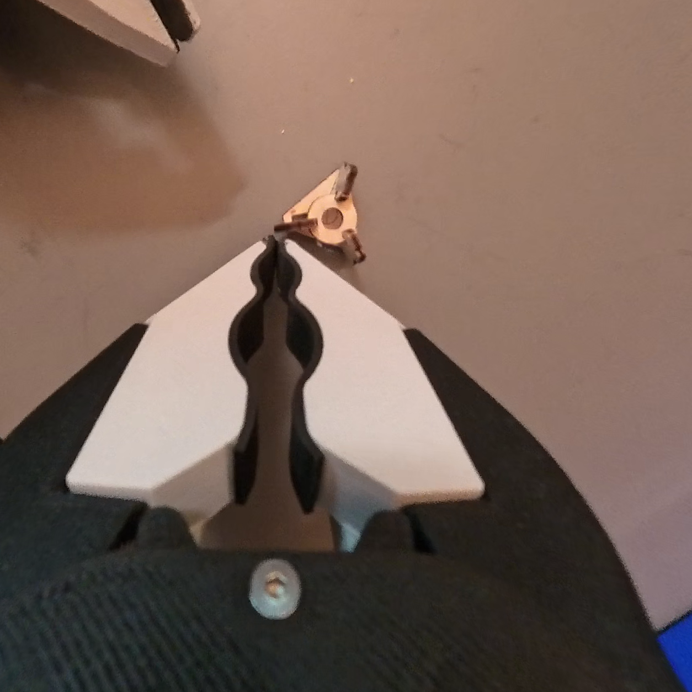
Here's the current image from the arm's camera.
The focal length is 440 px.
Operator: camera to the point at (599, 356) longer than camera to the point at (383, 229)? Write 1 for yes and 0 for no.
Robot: 1
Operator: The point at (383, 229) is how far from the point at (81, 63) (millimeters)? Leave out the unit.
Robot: 120
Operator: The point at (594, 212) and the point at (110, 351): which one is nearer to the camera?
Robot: point at (110, 351)
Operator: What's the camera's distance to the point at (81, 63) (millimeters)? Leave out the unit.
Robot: 124
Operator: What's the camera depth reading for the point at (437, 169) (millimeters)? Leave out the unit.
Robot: 165
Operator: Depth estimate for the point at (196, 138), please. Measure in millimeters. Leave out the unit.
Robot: 141
